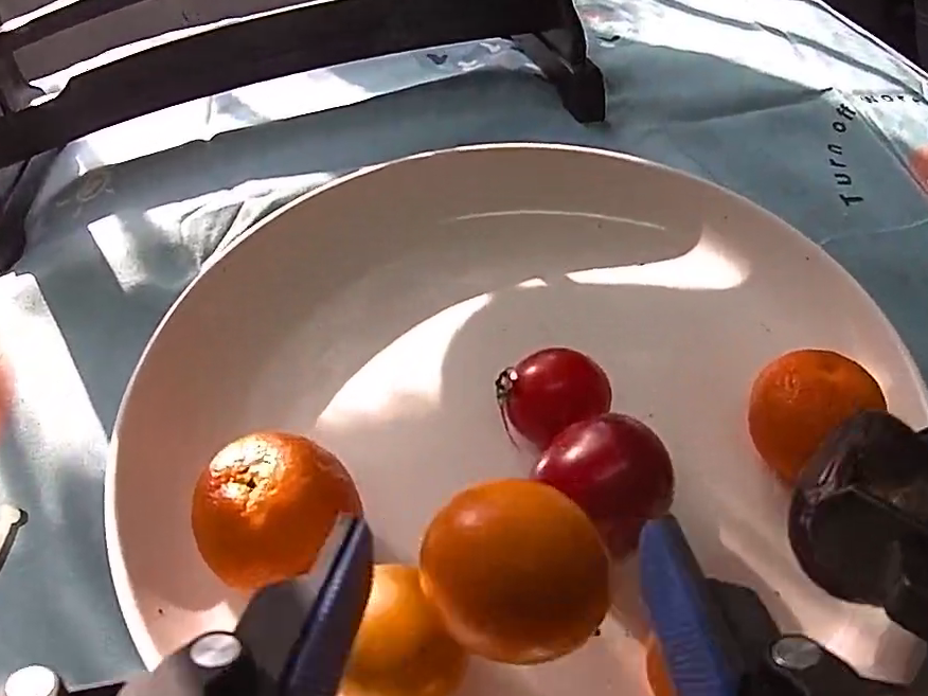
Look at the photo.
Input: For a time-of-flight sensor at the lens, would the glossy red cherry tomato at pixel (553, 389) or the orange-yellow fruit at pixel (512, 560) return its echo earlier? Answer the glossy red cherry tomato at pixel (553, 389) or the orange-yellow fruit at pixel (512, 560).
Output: the orange-yellow fruit
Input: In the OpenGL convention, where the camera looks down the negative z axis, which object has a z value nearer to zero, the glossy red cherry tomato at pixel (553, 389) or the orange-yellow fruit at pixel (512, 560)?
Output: the orange-yellow fruit
